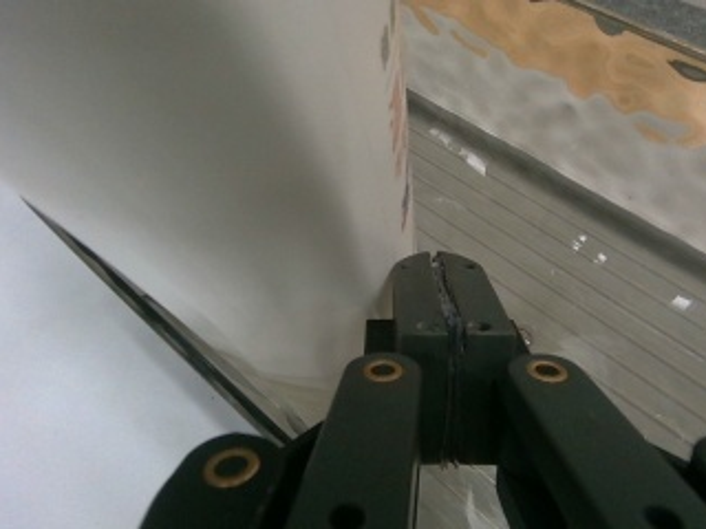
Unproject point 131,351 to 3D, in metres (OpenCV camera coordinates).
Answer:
(-0.086, 0.034, 0.193)

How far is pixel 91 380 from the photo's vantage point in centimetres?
19.0

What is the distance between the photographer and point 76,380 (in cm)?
19.1

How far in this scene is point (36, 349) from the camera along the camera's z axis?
7.85 inches

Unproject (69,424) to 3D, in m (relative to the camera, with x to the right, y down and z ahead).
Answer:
(-0.103, 0.059, 0.183)

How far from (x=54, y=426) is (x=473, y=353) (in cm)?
17.2

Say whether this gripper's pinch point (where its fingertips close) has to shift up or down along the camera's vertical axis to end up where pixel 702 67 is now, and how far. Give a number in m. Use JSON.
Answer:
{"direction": "up", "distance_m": 0.065}

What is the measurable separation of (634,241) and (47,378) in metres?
0.24

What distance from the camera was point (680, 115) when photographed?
0.474 ft

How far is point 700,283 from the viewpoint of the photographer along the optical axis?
0.17 m

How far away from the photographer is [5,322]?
20.7 centimetres

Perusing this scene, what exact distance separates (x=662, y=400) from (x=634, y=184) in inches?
3.21

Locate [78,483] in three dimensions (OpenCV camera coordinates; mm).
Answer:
(-95, 76, 172)

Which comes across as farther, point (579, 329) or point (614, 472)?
point (579, 329)

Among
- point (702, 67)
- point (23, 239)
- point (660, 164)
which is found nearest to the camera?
point (702, 67)

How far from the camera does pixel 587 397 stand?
6.3 cm

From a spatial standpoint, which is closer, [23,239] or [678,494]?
[678,494]

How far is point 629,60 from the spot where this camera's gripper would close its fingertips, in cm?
10.6

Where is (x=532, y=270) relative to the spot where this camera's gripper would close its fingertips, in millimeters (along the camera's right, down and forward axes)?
(53, -6, 73)

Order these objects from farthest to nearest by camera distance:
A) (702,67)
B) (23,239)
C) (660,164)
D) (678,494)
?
(23,239) → (660,164) → (702,67) → (678,494)

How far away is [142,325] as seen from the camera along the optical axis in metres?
0.20

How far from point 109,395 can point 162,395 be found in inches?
0.82

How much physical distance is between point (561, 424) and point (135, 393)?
168mm

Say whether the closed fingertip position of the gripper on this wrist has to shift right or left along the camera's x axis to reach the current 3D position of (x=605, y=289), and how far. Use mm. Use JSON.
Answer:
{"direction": "right", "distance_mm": 79}

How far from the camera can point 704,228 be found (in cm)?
16.9

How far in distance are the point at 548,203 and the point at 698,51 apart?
0.256 ft

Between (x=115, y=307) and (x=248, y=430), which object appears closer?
(x=248, y=430)
